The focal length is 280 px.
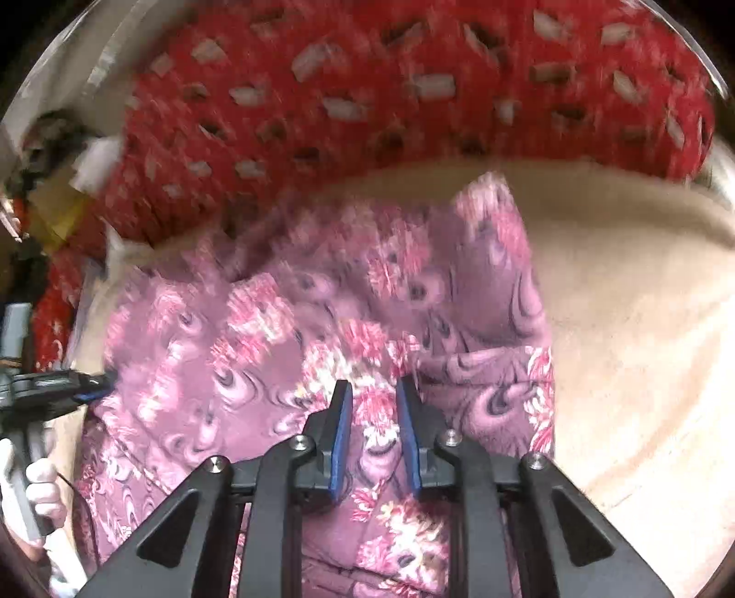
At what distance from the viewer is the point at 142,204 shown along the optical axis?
1.096 ft

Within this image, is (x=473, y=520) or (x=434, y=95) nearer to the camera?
(x=473, y=520)

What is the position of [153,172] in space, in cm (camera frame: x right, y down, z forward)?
(-32.2, -20.8, 28.2)

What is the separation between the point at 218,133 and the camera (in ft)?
0.770

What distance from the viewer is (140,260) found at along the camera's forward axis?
365mm

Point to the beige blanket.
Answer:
(643, 322)

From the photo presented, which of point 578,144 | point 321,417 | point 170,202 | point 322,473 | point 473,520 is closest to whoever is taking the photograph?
point 473,520

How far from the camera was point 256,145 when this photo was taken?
24.6cm

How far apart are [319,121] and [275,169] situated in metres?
0.080

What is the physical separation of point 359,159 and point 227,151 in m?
0.159

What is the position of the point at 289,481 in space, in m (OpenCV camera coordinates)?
(-0.021, 0.042, 0.060)

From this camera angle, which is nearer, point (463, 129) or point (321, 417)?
point (321, 417)

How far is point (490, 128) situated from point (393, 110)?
0.085 metres

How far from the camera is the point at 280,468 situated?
0.063 metres

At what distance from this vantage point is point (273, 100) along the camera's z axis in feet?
0.665

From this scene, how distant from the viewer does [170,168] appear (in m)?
0.277

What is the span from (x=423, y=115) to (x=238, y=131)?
19.3 centimetres

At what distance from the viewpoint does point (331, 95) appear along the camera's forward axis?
0.640 feet
